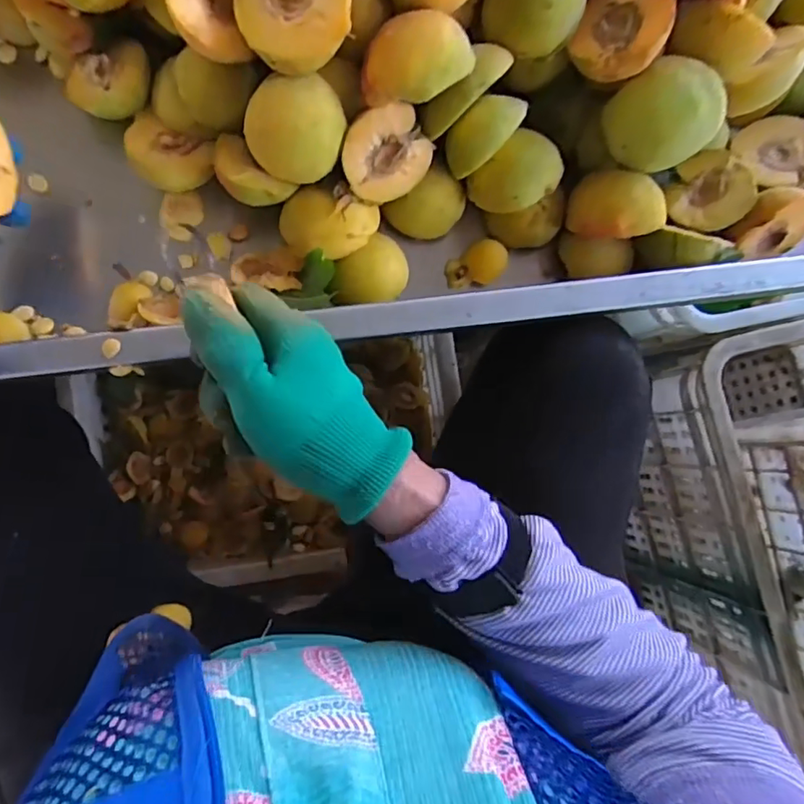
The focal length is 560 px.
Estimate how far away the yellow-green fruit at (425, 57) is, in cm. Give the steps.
Endpoints: (364, 59), (475, 58)
True size ≈ 6.1 cm
Size in the image = sqrt((475 - 364)^2 + (59 - 58)^2) = 111 px
Depth = focal length * true size / size in the image = 560 * 6.1 / 111 = 30.8 cm
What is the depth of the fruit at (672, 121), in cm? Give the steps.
Endpoints: (611, 156), (718, 74)
True size ≈ 8.4 cm
Size in the image = sqrt((718 - 611)^2 + (156 - 74)^2) = 135 px
Depth = focal length * true size / size in the image = 560 * 8.4 / 135 = 34.8 cm
